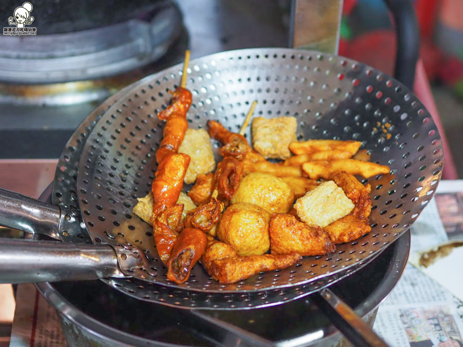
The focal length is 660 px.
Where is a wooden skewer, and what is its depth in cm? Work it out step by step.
Location: (185, 69)
Opposite edges: (182, 87), (188, 50)
Span in pixels = √((188 - 182)² + (87 - 50)²) = 37 px
Actual span ≈ 3.2 cm
Depth = focal length × actual span / span in pixels = 660 × 3.2 / 37 = 57.1 cm
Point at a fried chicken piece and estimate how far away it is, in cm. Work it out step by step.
Location: (248, 266)
Opposite edges: (208, 273), (300, 257)
Span in pixels = √((300 - 208)² + (273 - 257)²) = 93 px
Actual span ≈ 6.4 cm
Depth = focal length × actual span / span in pixels = 660 × 6.4 / 93 = 45.4 cm
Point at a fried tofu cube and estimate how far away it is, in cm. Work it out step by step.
Location: (149, 202)
Opposite edges: (132, 210), (194, 203)
Span in pixels = √((194 - 132)² + (210 - 203)²) = 62 px
Actual span ≈ 4.8 cm
Depth = focal length × actual span / span in pixels = 660 × 4.8 / 62 = 51.1 cm
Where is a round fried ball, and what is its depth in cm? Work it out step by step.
Location: (265, 192)
Opposite edges: (238, 186), (294, 199)
Span in pixels = √((294 - 238)² + (199 - 186)²) = 57 px
Actual span ≈ 4.3 cm
Depth = focal length × actual span / span in pixels = 660 × 4.3 / 57 = 49.8 cm
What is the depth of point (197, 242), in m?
0.46
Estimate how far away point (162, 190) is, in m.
0.49
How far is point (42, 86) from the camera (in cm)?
66.8
